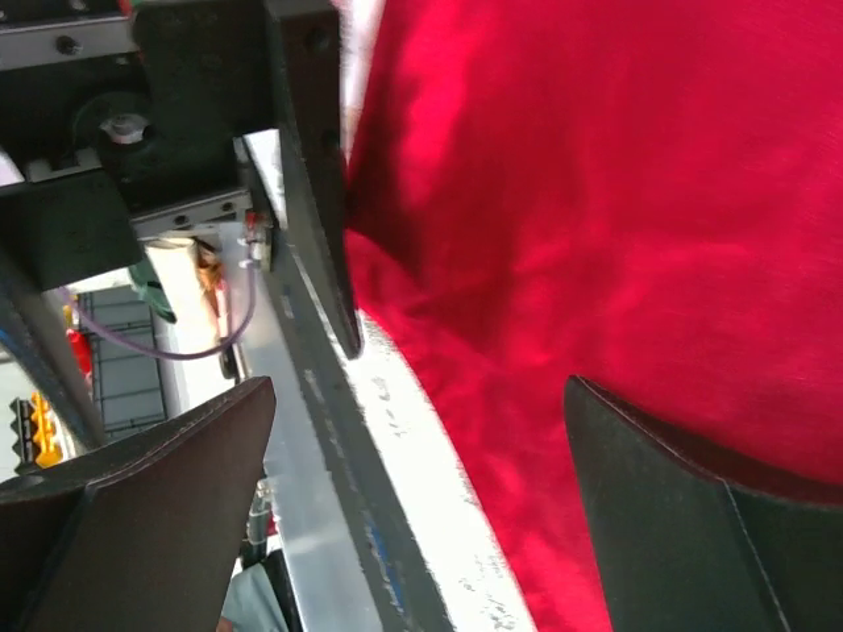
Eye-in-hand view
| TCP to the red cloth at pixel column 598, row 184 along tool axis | 3 cm |
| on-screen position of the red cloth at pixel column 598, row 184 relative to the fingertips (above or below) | above |
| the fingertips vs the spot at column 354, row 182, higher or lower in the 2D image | lower |
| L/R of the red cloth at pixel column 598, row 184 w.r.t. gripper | right |
